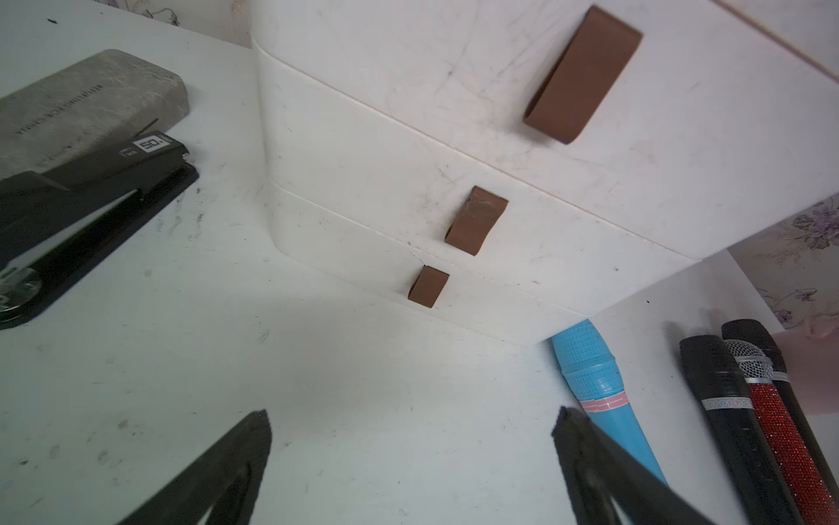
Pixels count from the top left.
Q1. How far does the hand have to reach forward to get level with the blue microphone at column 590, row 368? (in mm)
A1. I'd say 119 millimetres.

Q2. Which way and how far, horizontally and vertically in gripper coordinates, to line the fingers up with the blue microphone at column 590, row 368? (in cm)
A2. It's 14.8 centimetres to the right and 10.0 centimetres down in the gripper's frame.

